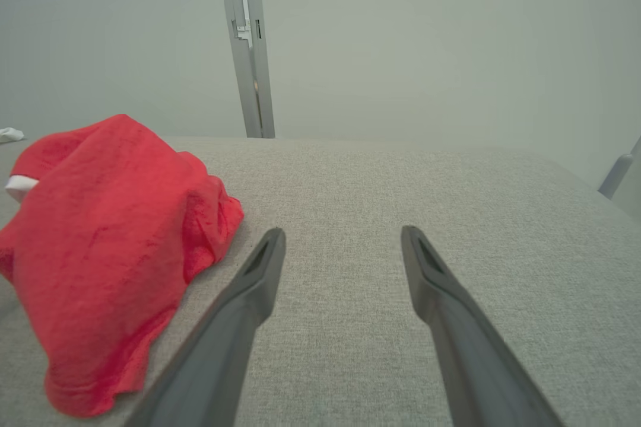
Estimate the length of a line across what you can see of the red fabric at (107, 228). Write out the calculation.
Real size ≈ 14.1 cm
Edges: (38, 339), (162, 141)
Apparent size = √((162 - 38)² + (339 - 141)²) = 234 px
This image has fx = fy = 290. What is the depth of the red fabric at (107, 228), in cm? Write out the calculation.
Depth = focal length × real size / apparent size = 290 × 14.1 / 234 = 17.5 cm
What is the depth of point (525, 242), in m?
0.262
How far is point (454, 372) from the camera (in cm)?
6.4
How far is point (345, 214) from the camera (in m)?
0.281
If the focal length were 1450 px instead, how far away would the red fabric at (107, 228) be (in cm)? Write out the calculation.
Depth = focal length × real size / apparent size = 1450 × 14.1 / 234 = 87.4 cm
